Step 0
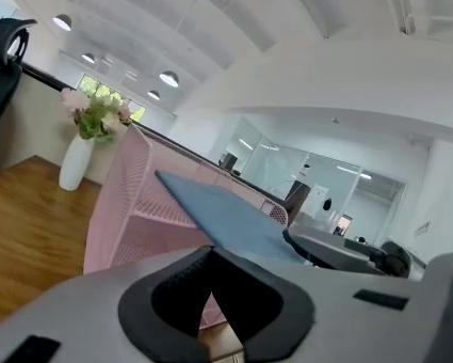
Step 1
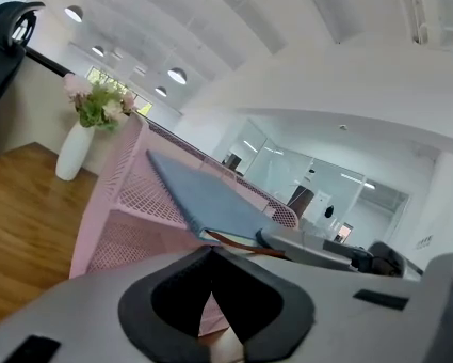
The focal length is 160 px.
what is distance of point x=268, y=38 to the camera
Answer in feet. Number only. 8.2
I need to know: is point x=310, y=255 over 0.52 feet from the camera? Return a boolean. False
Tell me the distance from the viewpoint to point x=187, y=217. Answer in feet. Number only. 0.4
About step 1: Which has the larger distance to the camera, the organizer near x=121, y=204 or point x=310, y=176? point x=310, y=176
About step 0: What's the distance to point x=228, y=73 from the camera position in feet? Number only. 11.9
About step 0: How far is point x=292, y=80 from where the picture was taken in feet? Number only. 6.6
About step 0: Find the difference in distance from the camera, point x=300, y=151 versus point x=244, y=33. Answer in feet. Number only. 4.2
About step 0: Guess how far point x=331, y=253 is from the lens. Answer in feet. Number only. 0.4
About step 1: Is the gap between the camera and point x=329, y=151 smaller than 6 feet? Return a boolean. False
